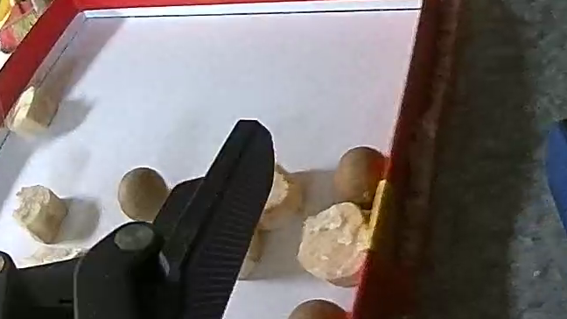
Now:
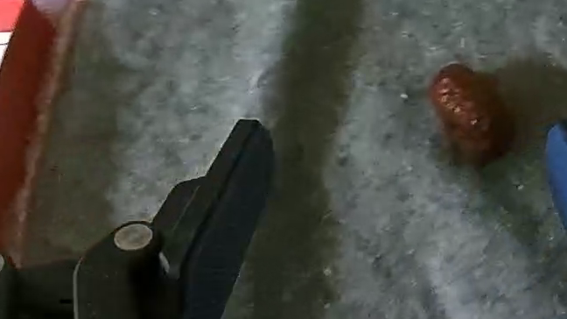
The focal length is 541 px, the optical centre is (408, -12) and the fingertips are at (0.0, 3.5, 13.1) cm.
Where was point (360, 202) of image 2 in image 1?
out of view
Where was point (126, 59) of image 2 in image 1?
[524, 15]
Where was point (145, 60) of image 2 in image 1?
[540, 16]
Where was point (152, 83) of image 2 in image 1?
[550, 32]
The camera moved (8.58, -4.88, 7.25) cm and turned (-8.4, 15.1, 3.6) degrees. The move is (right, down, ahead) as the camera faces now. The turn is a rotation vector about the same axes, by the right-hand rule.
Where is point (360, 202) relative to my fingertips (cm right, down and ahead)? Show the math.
Match in image 1: out of view, so can't triangulate
Estimated depth ~ 14.0 cm
Right of the camera ~ -1.3 cm
Down from the camera ~ 5.9 cm
Offset = (right, down, depth) - fingertips = (-1.3, 5.9, 14.0) - (0.0, 3.5, 13.1) = (-1.3, 2.4, 0.9) cm
Is that point where the fingertips would close? no
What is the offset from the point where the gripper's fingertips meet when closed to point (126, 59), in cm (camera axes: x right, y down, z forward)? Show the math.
Match in image 1: (524, 15)
Lens distortion: too large to triangulate
Estimated depth ~ 16.9 cm
Right of the camera ~ -9.8 cm
Down from the camera ~ 2.5 cm
Offset = (right, down, depth) - fingertips = (-9.8, 2.5, 16.9) - (0.0, 3.5, 13.1) = (-9.8, -1.0, 3.8) cm
Is that point where the fingertips would close? no
